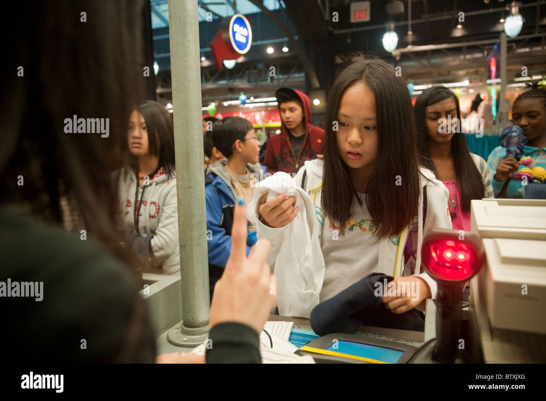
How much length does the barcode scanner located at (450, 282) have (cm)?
15.7 cm

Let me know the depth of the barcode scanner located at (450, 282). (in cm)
54.9 cm

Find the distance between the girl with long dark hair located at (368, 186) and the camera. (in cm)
96.8 cm

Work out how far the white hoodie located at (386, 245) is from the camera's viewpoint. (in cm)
92.5 cm

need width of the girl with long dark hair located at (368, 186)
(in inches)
14.1 in

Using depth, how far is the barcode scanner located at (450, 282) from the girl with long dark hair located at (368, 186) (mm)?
438 mm

